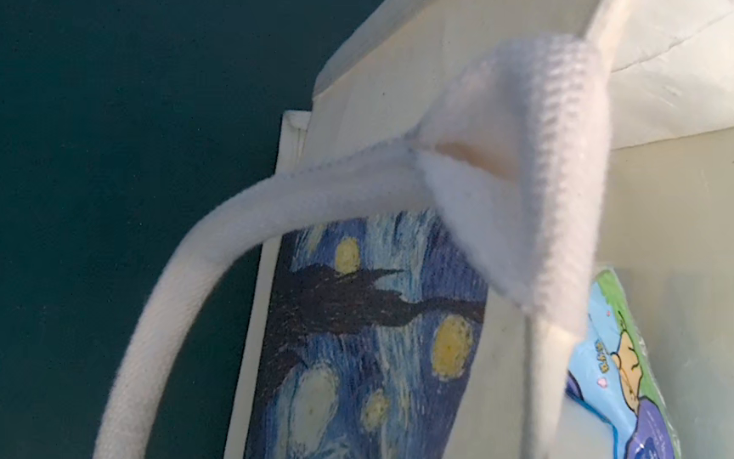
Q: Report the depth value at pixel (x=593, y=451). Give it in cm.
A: 21.8 centimetres
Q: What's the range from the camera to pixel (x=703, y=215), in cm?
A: 24.5 centimetres
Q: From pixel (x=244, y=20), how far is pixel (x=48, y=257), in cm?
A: 15.5 centimetres
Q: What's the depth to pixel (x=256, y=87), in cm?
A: 33.1 centimetres
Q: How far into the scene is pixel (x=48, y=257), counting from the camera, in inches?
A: 11.4 inches
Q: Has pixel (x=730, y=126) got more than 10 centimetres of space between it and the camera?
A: yes
